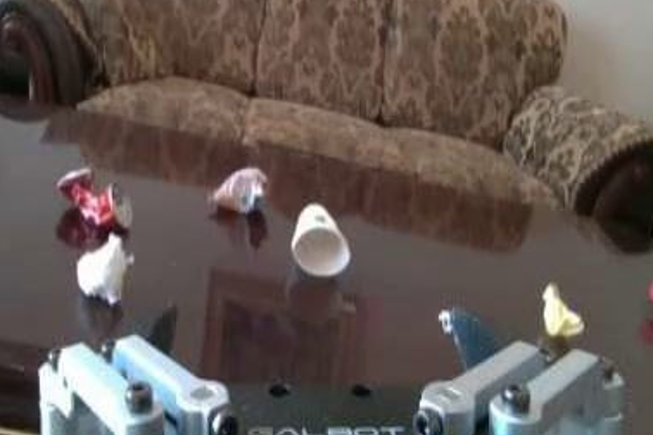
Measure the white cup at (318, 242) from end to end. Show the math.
Physical span ≈ 7.3 cm
Edge pixels: (294, 258), (337, 230)
Span in the image = √((337 - 294)² + (258 - 230)²) = 51 px
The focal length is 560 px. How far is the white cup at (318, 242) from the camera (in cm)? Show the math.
Depth = focal length × physical span / span in the image = 560 × 7.3 / 51 = 80.2 cm
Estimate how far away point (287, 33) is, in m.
2.371
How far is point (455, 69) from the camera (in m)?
2.366
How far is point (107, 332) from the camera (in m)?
0.624
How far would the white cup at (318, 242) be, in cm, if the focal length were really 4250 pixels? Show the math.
Depth = focal length × physical span / span in the image = 4250 × 7.3 / 51 = 608.3 cm
